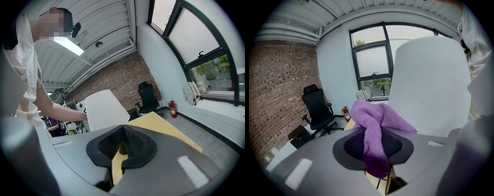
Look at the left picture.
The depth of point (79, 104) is 190 cm.
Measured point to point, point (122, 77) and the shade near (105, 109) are 210 cm apart.
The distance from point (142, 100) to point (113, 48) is 221 cm.
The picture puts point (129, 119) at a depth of 179 cm.
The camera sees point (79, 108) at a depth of 191 cm.
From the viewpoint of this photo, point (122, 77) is 217 cm away.
